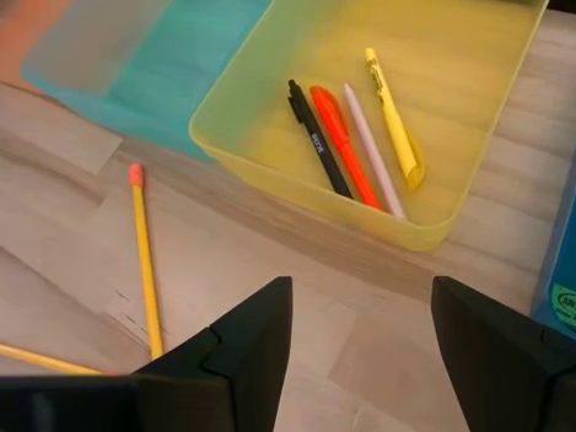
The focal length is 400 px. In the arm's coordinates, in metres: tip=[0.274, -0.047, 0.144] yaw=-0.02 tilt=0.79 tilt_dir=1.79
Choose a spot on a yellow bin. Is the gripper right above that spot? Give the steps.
Yellow bin: at (450, 43)
Spot straight below the gripper: (409, 348)
Offset right in the picture ≈ 0.053 m
Offset up in the picture ≈ 0.249 m
Picture right, in the arm's axes = (cos(yaw), sin(yaw)) = (cos(-0.02), sin(-0.02)) = (1.000, -0.020)
Picture up, in the arm's axes = (-sin(yaw), cos(yaw)) = (0.020, 1.000)
Move = offset right × picture right + offset up × picture up = 0.053 × (1.000, -0.020) + 0.249 × (0.020, 1.000) = (0.058, 0.248) m
New position = tip + move = (0.274, -0.047) + (0.058, 0.248) = (0.332, 0.201) m
Length of the move = √(0.058² + 0.248²) = 0.255 m
Lined up (within 0.02 m)? 0.255 ≥ 0.02, so no
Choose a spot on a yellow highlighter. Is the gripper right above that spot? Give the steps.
Yellow highlighter: at (405, 145)
Spot straight below the gripper: (409, 348)
Offset right in the picture ≈ 0.009 m
Offset up in the picture ≈ 0.144 m
Picture right, in the arm's axes = (cos(yaw), sin(yaw)) = (cos(-0.02), sin(-0.02)) = (1.000, -0.020)
Picture up, in the arm's axes = (-sin(yaw), cos(yaw)) = (0.020, 1.000)
Move = offset right × picture right + offset up × picture up = 0.009 × (1.000, -0.020) + 0.144 × (0.020, 1.000) = (0.012, 0.144) m
New position = tip + move = (0.274, -0.047) + (0.012, 0.144) = (0.286, 0.097) m
Length of the move = √(0.012² + 0.144²) = 0.144 m
Lined up (within 0.02 m)? 0.144 ≥ 0.02, so no
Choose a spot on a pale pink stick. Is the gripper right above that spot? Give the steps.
Pale pink stick: at (371, 154)
Spot straight below the gripper: (409, 348)
Offset right in the picture ≈ -0.018 m
Offset up in the picture ≈ 0.142 m
Picture right, in the arm's axes = (cos(yaw), sin(yaw)) = (cos(-0.02), sin(-0.02)) = (1.000, -0.020)
Picture up, in the arm's axes = (-sin(yaw), cos(yaw)) = (0.020, 1.000)
Move = offset right × picture right + offset up × picture up = -0.018 × (1.000, -0.020) + 0.142 × (0.020, 1.000) = (-0.015, 0.142) m
New position = tip + move = (0.274, -0.047) + (-0.015, 0.142) = (0.259, 0.095) m
Length of the move = √((-0.015)² + 0.142²) = 0.143 m
Lined up (within 0.02 m)? 0.143 ≥ 0.02, so no
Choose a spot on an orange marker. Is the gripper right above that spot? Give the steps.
Orange marker: at (327, 104)
Spot straight below the gripper: (409, 348)
Offset right in the picture ≈ -0.052 m
Offset up in the picture ≈ 0.191 m
Picture right, in the arm's axes = (cos(yaw), sin(yaw)) = (cos(-0.02), sin(-0.02)) = (1.000, -0.020)
Picture up, in the arm's axes = (-sin(yaw), cos(yaw)) = (0.020, 1.000)
Move = offset right × picture right + offset up × picture up = -0.052 × (1.000, -0.020) + 0.191 × (0.020, 1.000) = (-0.048, 0.192) m
New position = tip + move = (0.274, -0.047) + (-0.048, 0.192) = (0.226, 0.145) m
Length of the move = √((-0.048)² + 0.192²) = 0.198 m
Lined up (within 0.02 m)? 0.198 ≥ 0.02, so no
